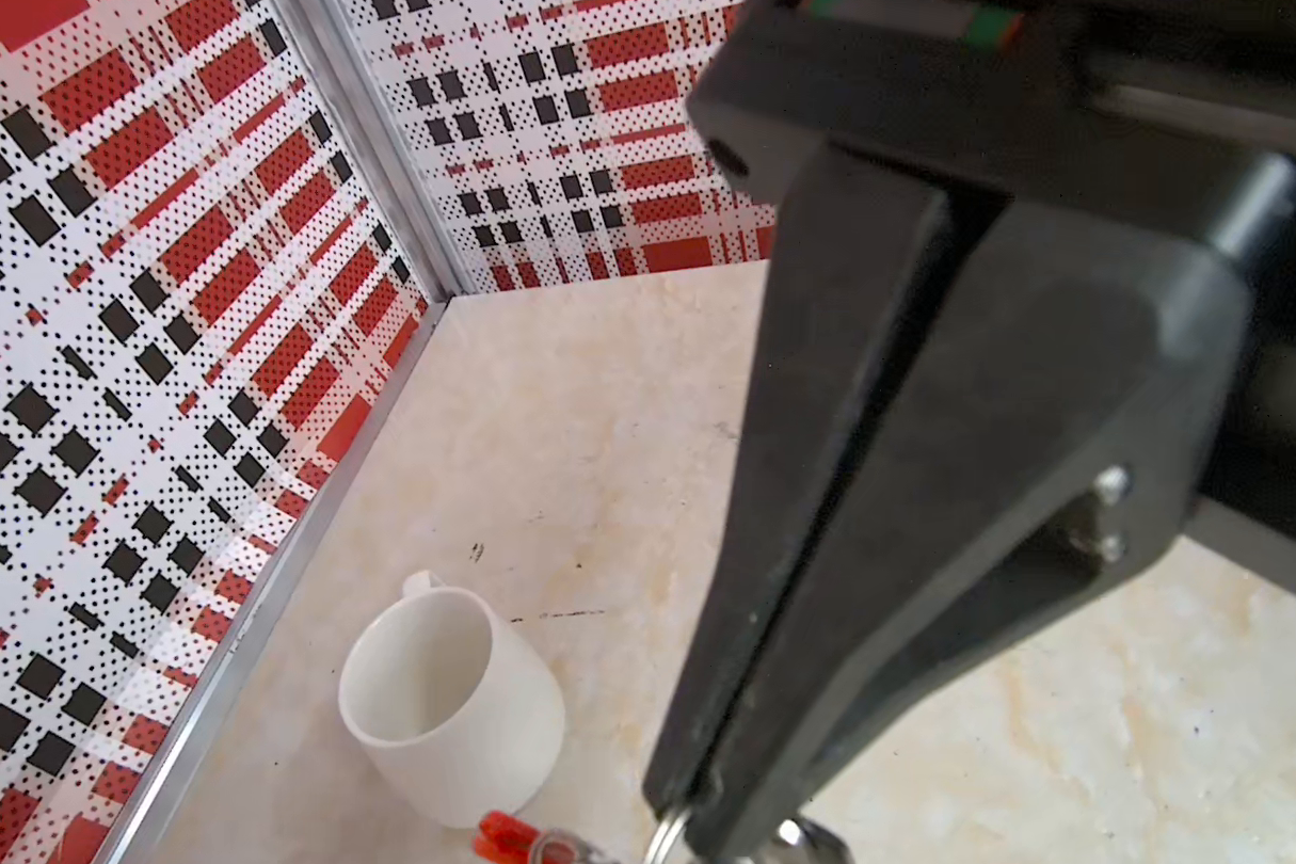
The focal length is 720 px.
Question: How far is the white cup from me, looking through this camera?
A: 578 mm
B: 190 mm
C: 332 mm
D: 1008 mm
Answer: C

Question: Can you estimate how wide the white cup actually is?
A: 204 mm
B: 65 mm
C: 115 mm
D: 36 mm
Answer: C

